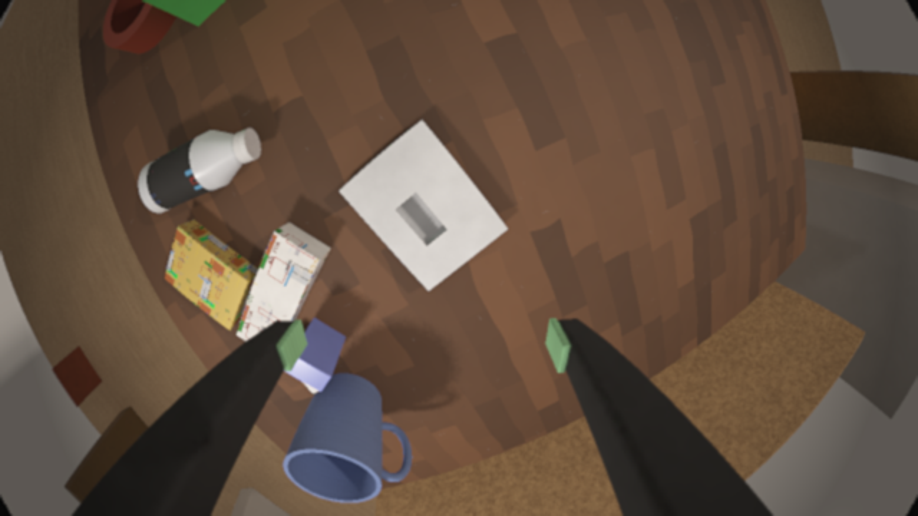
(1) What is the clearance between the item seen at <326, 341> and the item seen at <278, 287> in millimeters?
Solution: 16
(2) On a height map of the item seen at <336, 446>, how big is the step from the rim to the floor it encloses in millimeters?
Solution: 117
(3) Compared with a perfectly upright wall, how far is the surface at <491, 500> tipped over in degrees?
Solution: 0
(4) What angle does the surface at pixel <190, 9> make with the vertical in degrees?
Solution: 0
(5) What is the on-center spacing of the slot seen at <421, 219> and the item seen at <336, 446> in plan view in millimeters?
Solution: 248
